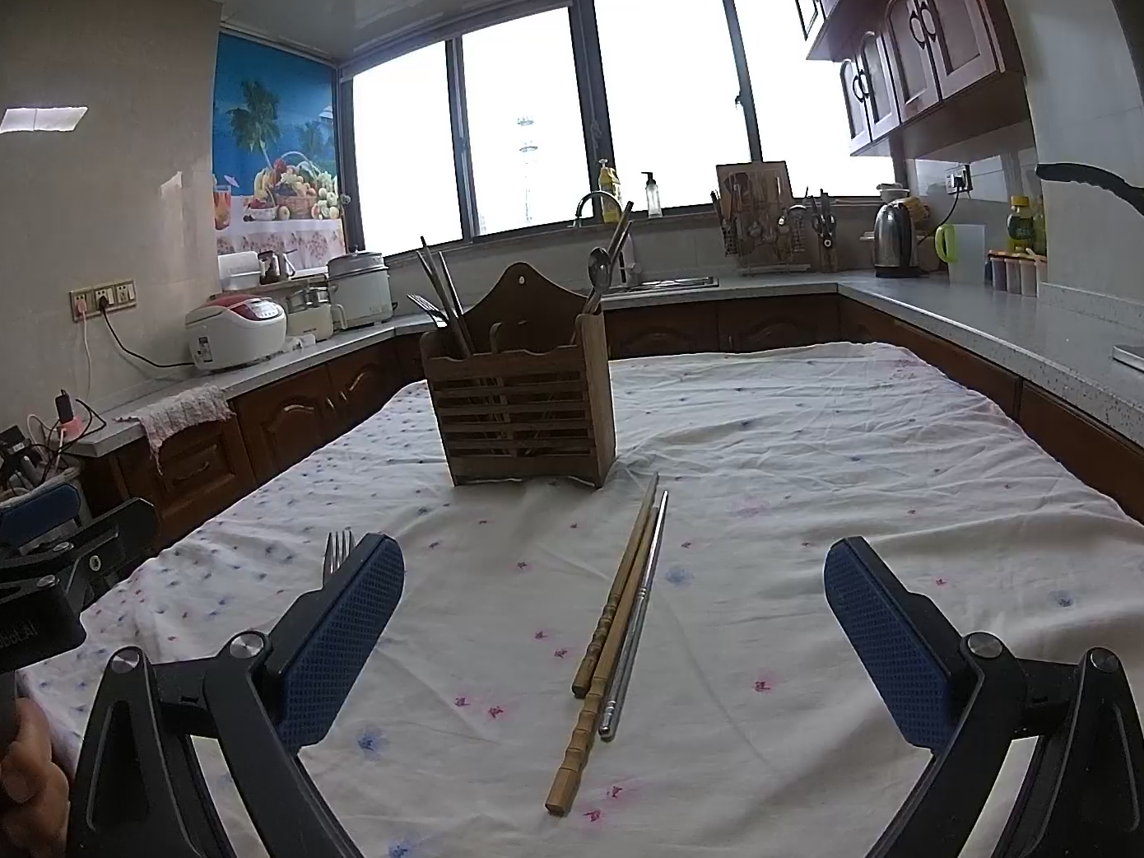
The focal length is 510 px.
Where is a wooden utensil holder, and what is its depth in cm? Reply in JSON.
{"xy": [523, 394], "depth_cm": 40.3}
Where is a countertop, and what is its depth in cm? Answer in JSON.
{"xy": [1037, 353], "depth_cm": 40.8}
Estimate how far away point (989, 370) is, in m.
0.509
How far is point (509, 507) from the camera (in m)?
0.383
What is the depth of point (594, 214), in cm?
198.0
